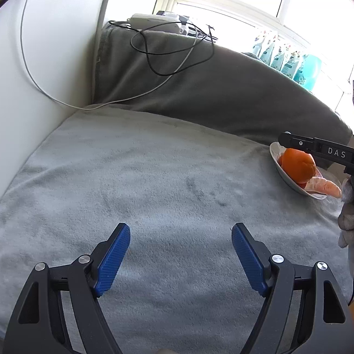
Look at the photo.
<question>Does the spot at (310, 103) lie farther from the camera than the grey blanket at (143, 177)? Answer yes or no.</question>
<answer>yes</answer>
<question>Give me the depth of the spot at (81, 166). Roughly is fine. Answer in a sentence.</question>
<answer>The photo places the spot at (81, 166) at a depth of 21 cm.</answer>
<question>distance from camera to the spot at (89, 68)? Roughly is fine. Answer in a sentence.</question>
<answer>The camera is separated from the spot at (89, 68) by 30 cm.</answer>
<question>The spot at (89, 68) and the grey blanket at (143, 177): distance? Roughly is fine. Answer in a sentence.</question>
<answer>The straight-line distance between the spot at (89, 68) and the grey blanket at (143, 177) is 32 cm.</answer>
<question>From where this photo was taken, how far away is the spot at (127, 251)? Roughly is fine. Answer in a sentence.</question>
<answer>The z-distance from the camera to the spot at (127, 251) is 15 cm.</answer>
